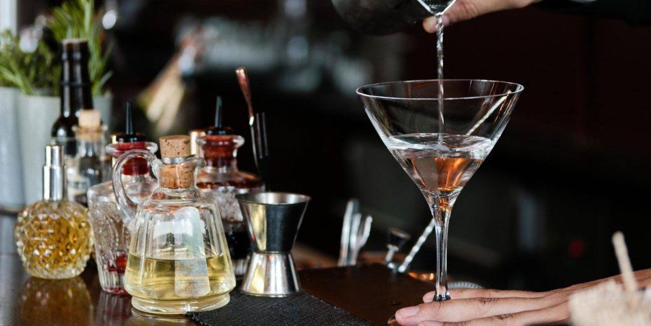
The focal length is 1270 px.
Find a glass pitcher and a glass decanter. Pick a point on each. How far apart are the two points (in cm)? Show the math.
Glass pitcher: pixel (174, 239), depth ≈ 100.2 cm
Glass decanter: pixel (110, 209), depth ≈ 108.7 cm
Offset across the image ≈ 6.8 cm
Depth offset = 108.7 - 100.2 = 8.5 cm
Distance = sqrt(offset across the image^2 + depth offset^2) = sqrt(6.8^2 + 8.5^2) = 10.9 cm
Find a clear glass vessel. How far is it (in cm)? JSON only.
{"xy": [438, 142], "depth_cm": 96.4}
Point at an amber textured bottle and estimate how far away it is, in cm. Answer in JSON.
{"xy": [54, 227], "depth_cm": 111.9}
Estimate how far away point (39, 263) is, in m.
1.114
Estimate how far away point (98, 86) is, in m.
1.479
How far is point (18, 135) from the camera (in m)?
1.456
